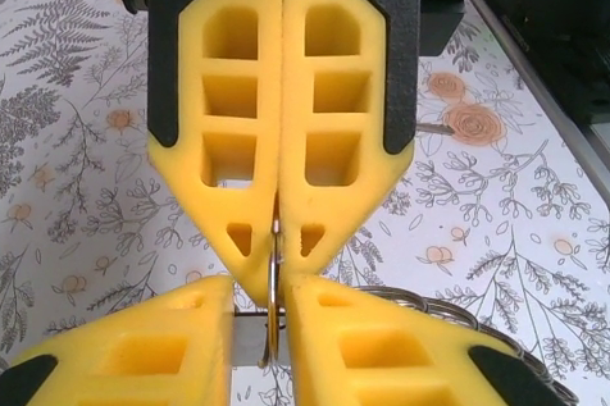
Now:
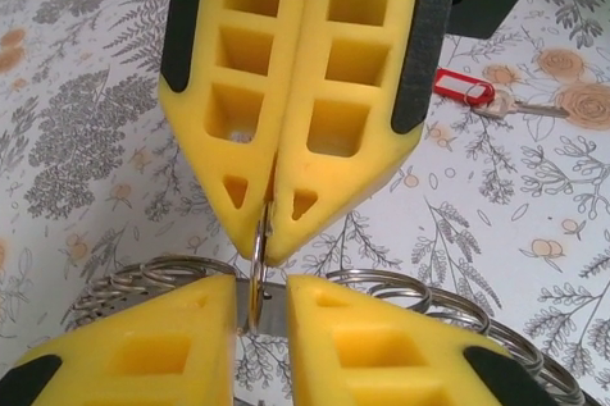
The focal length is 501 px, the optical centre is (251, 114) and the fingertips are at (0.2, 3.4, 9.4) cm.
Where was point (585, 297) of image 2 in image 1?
[471, 297]
